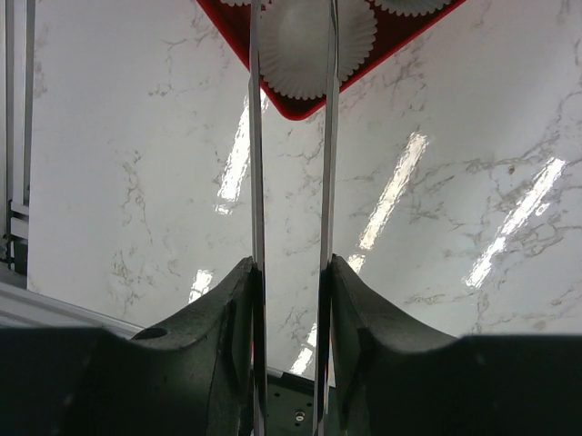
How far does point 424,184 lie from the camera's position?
29.8 centimetres

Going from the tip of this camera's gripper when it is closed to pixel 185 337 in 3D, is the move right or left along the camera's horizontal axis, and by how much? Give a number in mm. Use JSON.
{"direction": "left", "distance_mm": 20}

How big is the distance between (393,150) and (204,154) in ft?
0.511

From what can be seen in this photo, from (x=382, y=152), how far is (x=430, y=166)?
0.042 meters

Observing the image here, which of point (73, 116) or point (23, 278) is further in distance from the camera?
point (23, 278)

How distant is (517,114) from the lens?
0.884ft

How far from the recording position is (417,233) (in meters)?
0.319

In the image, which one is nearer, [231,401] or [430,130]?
[231,401]

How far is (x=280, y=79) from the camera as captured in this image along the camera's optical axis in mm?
248

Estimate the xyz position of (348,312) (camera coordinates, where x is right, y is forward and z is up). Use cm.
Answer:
(1.3, 8.8, -2.3)

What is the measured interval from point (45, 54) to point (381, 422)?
335 mm

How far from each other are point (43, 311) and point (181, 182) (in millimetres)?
230

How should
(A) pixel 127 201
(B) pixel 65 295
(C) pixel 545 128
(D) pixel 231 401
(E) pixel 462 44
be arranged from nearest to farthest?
1. (D) pixel 231 401
2. (E) pixel 462 44
3. (C) pixel 545 128
4. (A) pixel 127 201
5. (B) pixel 65 295

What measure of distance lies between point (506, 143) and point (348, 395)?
268mm

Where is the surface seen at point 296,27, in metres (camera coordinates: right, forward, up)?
(0.000, 0.247, 0.134)

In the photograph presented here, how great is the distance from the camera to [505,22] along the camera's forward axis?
243 mm

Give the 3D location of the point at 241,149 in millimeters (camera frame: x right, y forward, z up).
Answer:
(-45, 294, 58)

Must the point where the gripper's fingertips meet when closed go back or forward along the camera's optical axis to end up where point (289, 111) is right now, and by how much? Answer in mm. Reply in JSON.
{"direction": "forward", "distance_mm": 75}

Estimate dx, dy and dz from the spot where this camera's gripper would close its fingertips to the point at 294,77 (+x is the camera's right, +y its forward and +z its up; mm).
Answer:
(0, 104, 120)

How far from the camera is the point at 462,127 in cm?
27.6

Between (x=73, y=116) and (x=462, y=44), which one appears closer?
(x=462, y=44)

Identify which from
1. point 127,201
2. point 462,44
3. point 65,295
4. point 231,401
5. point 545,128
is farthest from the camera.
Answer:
point 65,295

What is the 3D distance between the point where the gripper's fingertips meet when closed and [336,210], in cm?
17.0

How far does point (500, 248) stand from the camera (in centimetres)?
32.0

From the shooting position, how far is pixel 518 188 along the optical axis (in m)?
0.294

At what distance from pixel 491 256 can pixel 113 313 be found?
388mm

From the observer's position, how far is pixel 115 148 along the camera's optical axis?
0.986 feet
